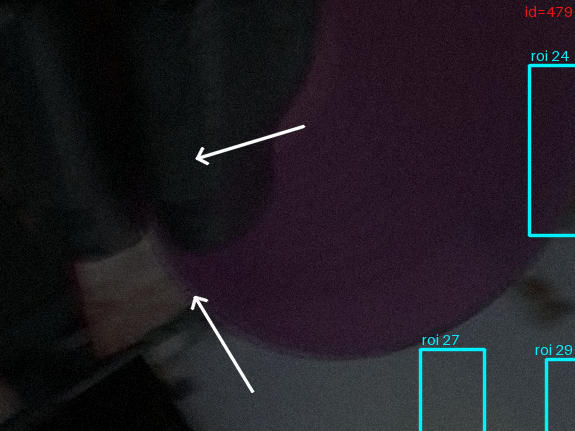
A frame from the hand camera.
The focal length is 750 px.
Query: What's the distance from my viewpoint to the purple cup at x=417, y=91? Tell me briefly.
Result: 13.6 centimeters or so.
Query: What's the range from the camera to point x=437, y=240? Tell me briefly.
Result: Roughly 13.0 centimeters from the viewpoint.
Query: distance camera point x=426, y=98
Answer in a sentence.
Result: The depth is 13.6 centimeters.
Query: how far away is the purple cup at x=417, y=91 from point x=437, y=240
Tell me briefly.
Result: About 2.8 centimeters apart.
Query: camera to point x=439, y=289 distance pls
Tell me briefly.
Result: Looks like 12.6 centimeters.
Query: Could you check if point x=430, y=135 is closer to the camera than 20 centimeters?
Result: Yep.
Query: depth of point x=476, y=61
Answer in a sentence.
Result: It's roughly 12.8 centimeters from the lens.
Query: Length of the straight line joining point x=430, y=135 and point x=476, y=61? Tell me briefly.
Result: Around 1.5 centimeters.
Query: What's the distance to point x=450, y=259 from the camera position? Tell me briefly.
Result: 12.8 centimeters, roughly.
